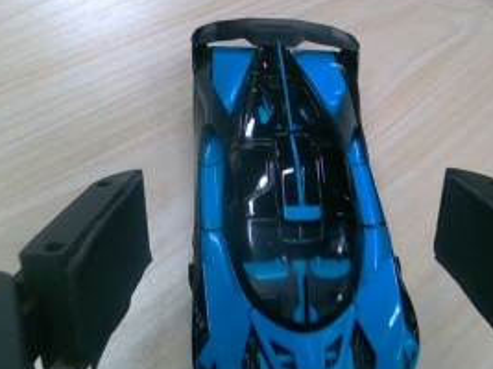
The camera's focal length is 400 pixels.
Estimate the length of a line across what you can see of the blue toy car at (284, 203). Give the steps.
Physical size ≈ 6.2 cm
Opposite edges: (196, 206), (377, 201)
Size in the image = √((377 − 196)² + (206 − 201)²) = 181 px
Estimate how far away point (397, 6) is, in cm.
23.9
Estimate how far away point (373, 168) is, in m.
0.176
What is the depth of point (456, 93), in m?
0.207
